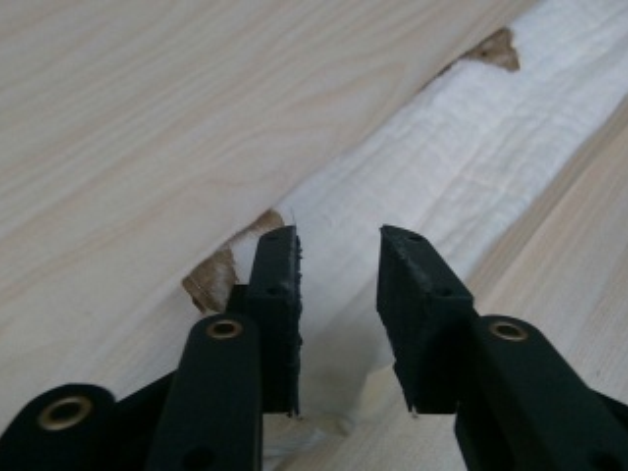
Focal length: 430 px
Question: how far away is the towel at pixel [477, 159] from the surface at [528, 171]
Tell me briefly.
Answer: Roughly 0.9 inches in a straight line.

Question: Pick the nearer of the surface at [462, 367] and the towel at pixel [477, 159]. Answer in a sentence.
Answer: It's the surface at [462, 367].

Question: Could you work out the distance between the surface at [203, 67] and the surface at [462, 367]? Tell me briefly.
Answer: Looks like 7.7 inches.

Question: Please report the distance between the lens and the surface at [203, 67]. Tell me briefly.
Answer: Estimated at 8.5 inches.

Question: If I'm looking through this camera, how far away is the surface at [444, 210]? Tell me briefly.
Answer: About 6.7 inches.

